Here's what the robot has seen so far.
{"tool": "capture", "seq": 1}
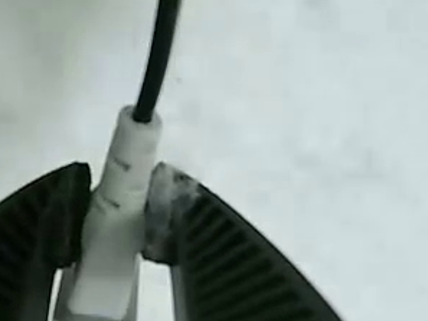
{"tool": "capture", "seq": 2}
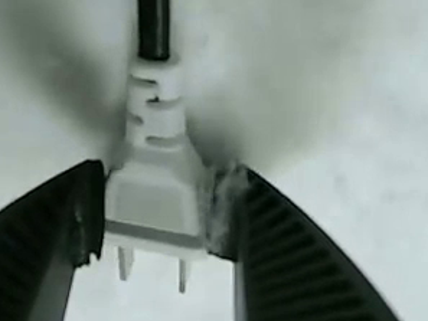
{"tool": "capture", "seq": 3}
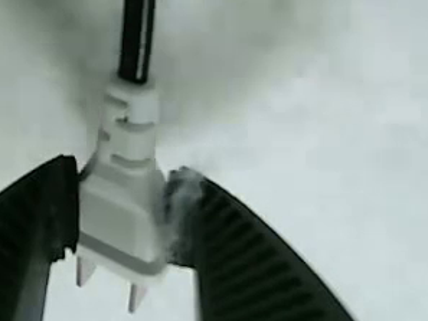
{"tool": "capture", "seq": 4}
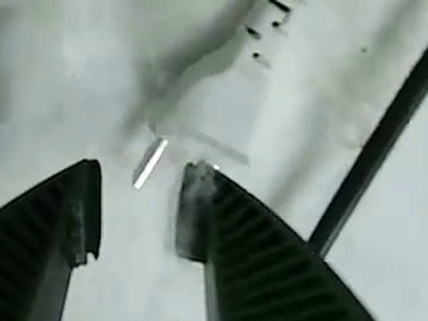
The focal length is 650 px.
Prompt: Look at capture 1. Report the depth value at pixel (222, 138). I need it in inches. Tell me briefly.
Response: Approximately 6.8 inches.

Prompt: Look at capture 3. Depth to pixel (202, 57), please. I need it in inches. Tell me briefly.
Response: About 5.1 inches.

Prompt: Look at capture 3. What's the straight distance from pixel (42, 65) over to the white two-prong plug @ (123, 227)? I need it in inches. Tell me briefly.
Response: Somewhere around 1.5 inches.

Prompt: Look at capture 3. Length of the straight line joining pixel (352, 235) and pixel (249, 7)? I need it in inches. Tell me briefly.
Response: approx 2.4 inches

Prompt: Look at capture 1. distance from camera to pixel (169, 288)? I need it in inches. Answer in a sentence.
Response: It's about 7.3 inches away.

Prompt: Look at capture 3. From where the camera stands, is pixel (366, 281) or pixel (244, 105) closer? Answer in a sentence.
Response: That would be pixel (244, 105).

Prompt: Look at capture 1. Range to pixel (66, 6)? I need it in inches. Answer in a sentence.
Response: I'd estimate 5.9 inches.

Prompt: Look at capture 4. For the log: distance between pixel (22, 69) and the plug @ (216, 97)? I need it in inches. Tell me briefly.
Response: Around 1.8 inches, point to point.

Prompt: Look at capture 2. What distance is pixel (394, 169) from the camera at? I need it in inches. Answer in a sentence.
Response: It's about 5.1 inches away.

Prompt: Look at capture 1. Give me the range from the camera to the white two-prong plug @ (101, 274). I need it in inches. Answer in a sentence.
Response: It's about 4.9 inches away.

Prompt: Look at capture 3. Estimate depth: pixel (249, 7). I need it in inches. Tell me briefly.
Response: Depth: 4.7 inches.

